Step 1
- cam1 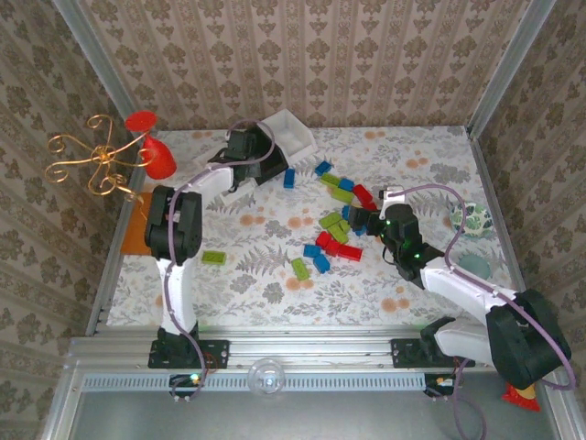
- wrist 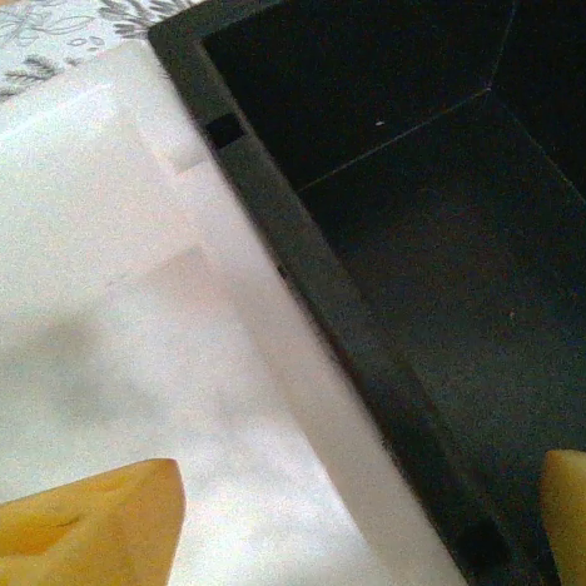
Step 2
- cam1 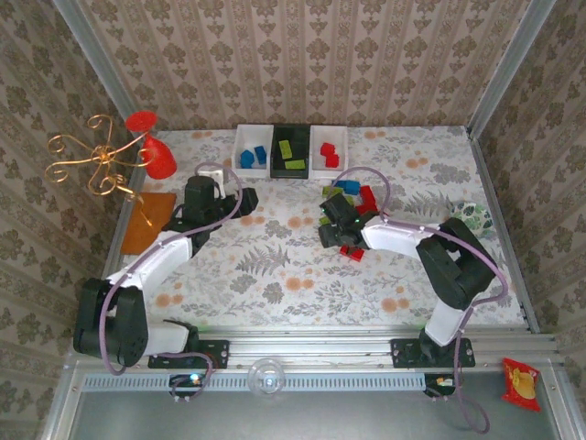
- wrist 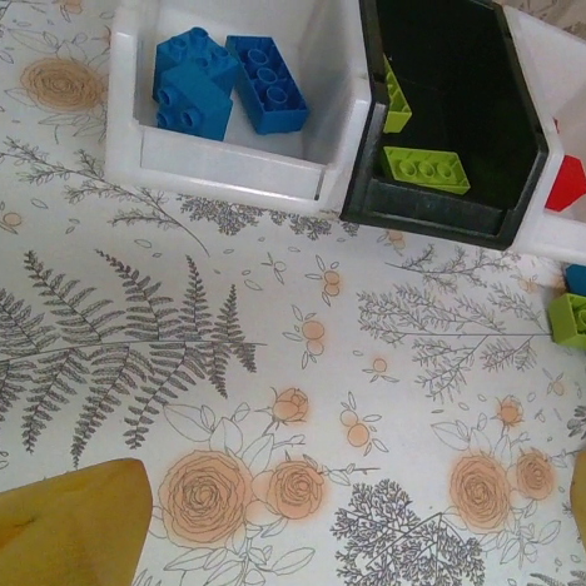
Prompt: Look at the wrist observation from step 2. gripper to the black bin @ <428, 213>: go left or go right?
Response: Right

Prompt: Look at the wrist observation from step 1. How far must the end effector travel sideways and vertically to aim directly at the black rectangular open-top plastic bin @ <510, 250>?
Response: Right by 5.4 centimetres and up by 1.3 centimetres

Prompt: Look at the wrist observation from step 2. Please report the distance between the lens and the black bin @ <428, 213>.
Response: Approx. 29.4 centimetres

